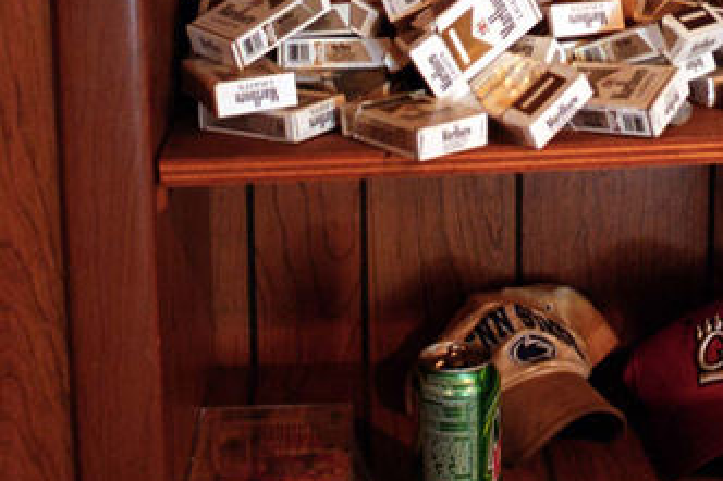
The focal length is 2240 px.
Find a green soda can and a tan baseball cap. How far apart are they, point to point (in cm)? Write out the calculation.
Green soda can: pixel (458, 432), depth ≈ 144.7 cm
Tan baseball cap: pixel (541, 362), depth ≈ 157.6 cm
Gap across the image ≈ 5.7 cm
Depth gap = 157.6 - 144.7 = 12.9 cm
Total distance = √(gap across the image² + depth gap²) = √(5.7² + 12.9²) = 14.1 cm
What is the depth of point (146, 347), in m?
1.377
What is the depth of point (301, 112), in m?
1.422
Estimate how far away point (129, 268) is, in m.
1.371
